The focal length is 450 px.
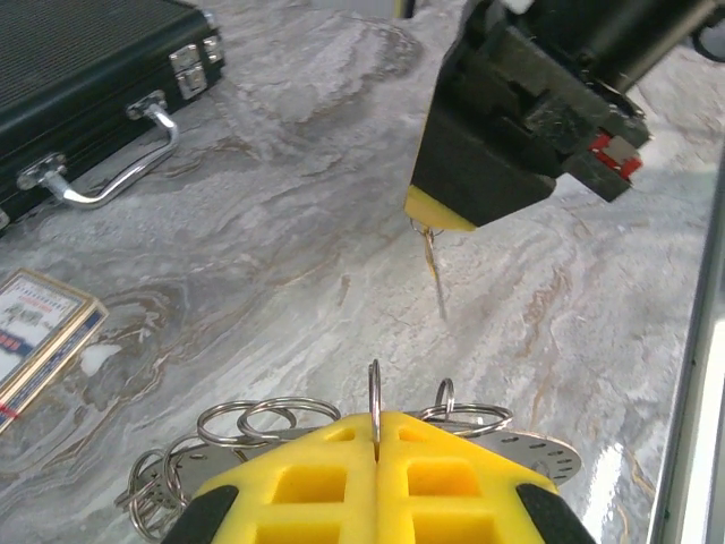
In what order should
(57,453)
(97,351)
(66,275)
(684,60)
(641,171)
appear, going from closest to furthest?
(57,453)
(97,351)
(66,275)
(641,171)
(684,60)

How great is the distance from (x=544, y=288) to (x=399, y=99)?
0.756 ft

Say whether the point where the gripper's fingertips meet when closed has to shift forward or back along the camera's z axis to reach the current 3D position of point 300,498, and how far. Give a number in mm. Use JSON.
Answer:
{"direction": "back", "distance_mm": 20}

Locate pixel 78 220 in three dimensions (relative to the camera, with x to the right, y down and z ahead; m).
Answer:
(-0.208, -0.038, 0.317)

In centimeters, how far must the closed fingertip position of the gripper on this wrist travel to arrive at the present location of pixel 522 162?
12.4

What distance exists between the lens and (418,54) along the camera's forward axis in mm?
465

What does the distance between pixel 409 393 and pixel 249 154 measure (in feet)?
0.770

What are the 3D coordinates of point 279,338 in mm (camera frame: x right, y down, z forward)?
(-52, 39, 263)

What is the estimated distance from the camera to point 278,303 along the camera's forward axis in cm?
27.8

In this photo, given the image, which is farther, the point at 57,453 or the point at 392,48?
the point at 392,48

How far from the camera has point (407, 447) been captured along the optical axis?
0.075 metres

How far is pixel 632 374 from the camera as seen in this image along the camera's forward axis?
25.1 centimetres

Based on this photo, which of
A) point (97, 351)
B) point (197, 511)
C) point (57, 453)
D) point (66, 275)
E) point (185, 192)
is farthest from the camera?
point (185, 192)

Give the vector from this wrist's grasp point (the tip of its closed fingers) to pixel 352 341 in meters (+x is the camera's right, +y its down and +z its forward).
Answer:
(-0.010, 0.006, 0.169)

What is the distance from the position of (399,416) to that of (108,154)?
1.199ft

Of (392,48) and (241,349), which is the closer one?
(241,349)

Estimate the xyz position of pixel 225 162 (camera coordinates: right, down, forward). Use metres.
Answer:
(-0.115, -0.089, 0.358)

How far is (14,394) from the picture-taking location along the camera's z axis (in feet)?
0.742

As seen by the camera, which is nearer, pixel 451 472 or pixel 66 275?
pixel 451 472

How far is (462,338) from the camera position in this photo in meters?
0.264

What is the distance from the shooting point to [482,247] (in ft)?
1.006

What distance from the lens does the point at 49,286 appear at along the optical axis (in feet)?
0.854

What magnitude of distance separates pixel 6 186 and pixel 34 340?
0.124 meters

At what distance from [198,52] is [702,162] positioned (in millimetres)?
437

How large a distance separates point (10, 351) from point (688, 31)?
32.7cm

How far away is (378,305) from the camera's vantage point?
27.8 centimetres

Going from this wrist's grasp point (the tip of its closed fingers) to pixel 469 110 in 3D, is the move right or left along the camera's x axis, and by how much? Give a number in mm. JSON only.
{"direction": "right", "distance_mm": 36}
